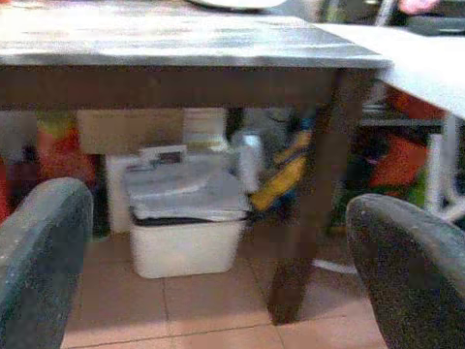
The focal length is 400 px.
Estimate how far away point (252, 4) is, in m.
0.890
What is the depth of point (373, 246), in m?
0.090
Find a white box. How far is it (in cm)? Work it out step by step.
Pixel: (203, 247)
Edges: (132, 250), (237, 248)
Size in the image = sqrt((237 - 132)**2 + (250 - 248)**2) = 105 px
Real size ~ 28.5 cm
Distance from the camera = focal length * real size / size in the image = 400 * 28.5 / 105 = 108.6 cm
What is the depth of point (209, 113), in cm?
115.5
